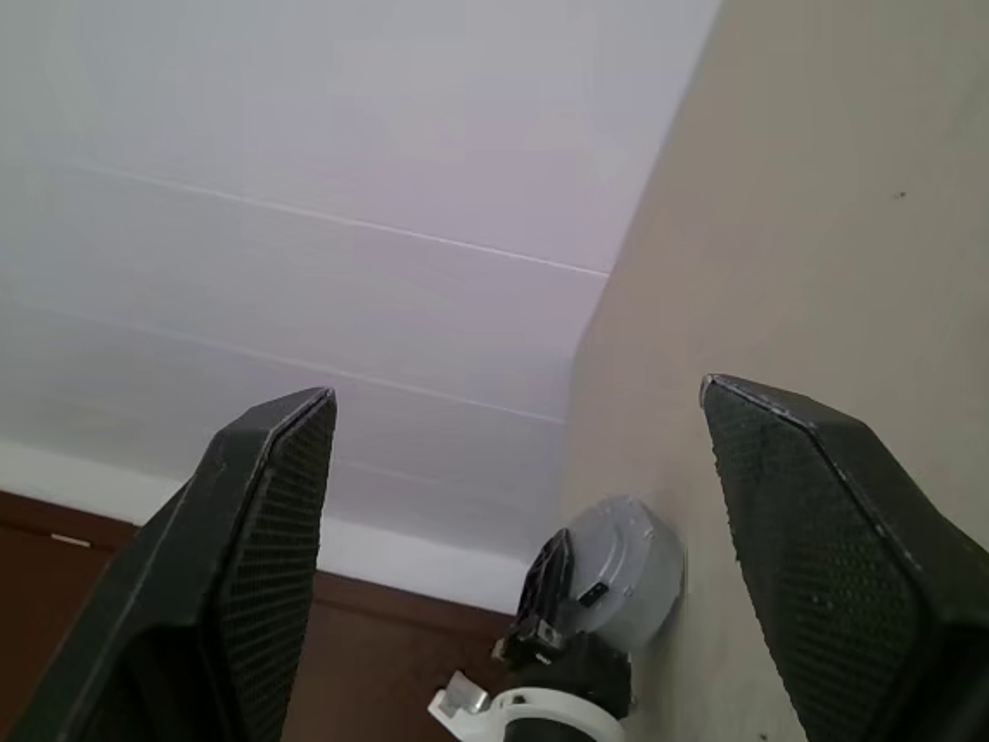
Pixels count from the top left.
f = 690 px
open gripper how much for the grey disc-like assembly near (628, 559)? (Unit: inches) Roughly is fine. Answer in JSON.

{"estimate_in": 2}

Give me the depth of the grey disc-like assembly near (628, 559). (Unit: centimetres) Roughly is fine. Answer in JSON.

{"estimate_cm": 35}

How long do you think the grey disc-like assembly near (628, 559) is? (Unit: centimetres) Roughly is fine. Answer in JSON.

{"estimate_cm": 8}

